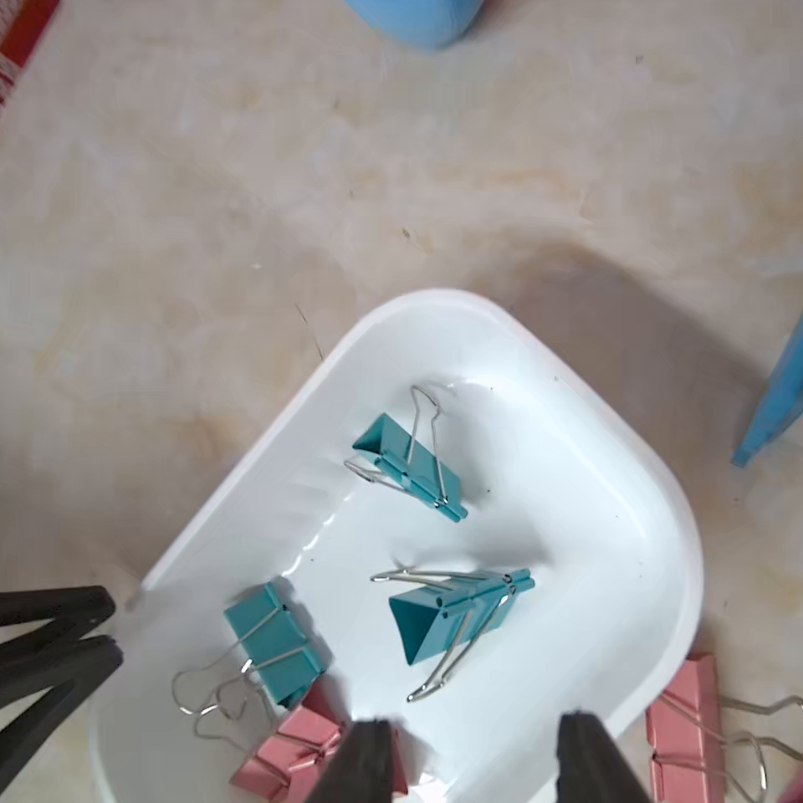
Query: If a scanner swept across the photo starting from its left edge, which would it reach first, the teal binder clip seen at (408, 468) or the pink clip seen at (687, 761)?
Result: The teal binder clip.
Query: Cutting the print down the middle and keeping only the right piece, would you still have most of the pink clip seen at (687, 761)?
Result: Yes.
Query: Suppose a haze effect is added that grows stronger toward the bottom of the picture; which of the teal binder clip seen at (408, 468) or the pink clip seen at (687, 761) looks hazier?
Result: The pink clip.
